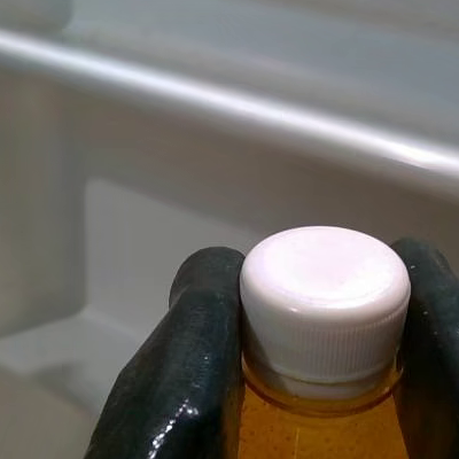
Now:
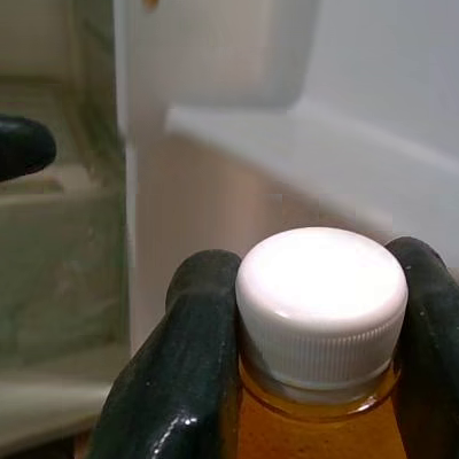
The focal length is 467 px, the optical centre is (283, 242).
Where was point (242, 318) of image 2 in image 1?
on the gripper
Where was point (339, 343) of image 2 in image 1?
moved
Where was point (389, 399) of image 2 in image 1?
on the gripper
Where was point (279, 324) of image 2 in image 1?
moved
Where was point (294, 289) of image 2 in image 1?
moved
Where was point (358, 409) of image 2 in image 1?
moved
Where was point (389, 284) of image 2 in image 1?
on the gripper
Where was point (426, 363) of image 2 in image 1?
on the gripper
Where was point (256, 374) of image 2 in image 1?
on the gripper
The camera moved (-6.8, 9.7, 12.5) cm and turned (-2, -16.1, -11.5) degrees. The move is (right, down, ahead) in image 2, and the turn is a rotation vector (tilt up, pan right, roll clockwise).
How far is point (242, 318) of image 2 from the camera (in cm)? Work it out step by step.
Same point in image 1: it moves with the camera, so can't triangulate
Depth by eye ≈ 7.1 cm
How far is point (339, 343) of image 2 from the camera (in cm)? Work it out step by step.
Same point in image 1: it moved, so can't triangulate
Depth by eye ≈ 6.5 cm
